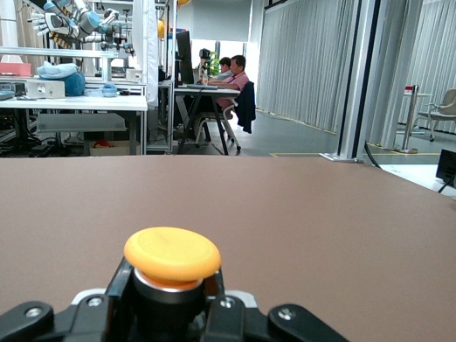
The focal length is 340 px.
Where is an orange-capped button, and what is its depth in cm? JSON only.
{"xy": [174, 257], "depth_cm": 12.7}
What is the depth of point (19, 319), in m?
0.107
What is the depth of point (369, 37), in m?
0.581
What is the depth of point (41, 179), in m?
0.457
